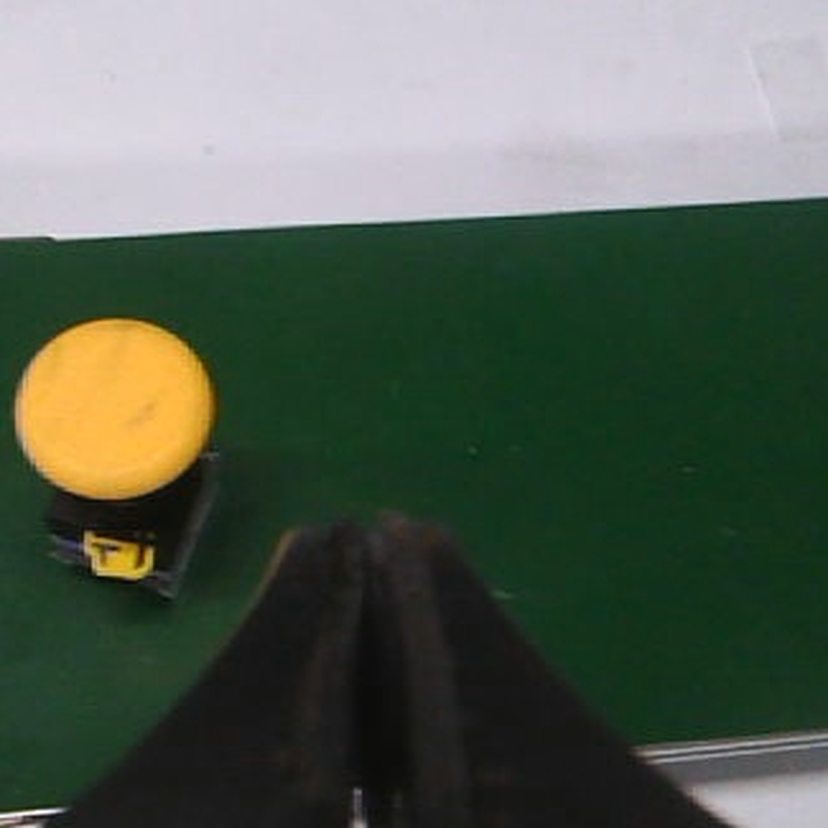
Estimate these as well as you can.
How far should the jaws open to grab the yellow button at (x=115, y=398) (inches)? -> 1.6
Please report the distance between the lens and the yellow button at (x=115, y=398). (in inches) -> 10.0
